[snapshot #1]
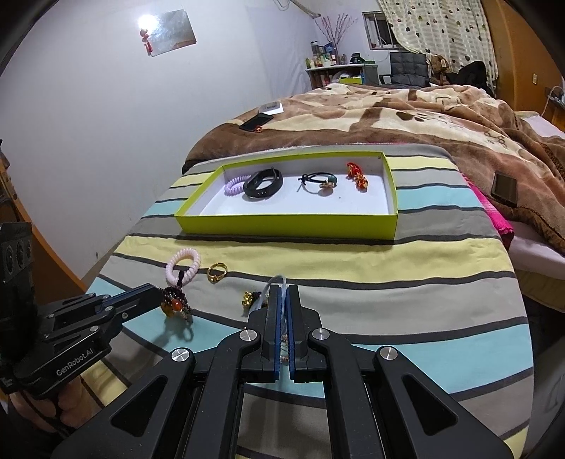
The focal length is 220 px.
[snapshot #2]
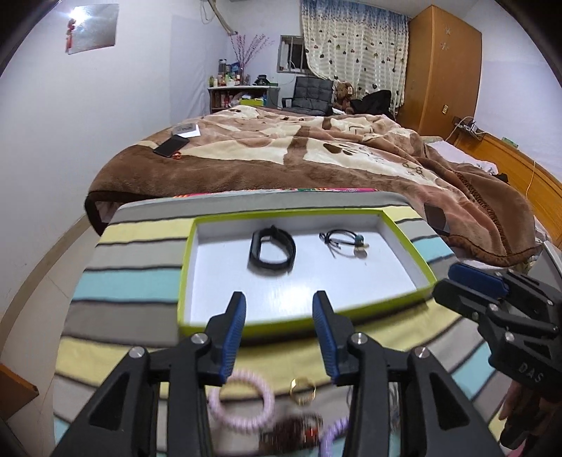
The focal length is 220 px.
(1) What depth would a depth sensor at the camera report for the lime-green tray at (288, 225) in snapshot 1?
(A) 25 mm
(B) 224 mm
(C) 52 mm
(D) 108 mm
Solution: (B)
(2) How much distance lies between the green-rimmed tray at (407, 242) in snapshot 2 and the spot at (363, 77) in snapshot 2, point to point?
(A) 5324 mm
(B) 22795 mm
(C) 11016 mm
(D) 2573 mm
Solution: (D)
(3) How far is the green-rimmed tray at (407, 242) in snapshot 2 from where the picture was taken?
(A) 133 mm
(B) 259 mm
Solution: (B)
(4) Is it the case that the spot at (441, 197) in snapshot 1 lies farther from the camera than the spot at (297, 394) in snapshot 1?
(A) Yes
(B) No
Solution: (A)
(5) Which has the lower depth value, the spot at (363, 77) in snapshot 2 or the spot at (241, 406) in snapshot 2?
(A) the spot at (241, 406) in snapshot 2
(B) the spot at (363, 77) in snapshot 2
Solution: (A)
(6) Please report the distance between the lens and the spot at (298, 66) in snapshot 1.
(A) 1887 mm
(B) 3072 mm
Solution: (A)
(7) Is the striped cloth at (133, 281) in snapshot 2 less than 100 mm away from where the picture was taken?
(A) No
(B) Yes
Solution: (A)
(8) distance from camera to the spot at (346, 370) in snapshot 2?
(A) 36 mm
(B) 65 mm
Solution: (B)
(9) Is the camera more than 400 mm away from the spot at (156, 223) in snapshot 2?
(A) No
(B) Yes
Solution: (A)
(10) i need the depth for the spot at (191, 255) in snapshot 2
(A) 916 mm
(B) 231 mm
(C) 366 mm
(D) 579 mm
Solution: (B)
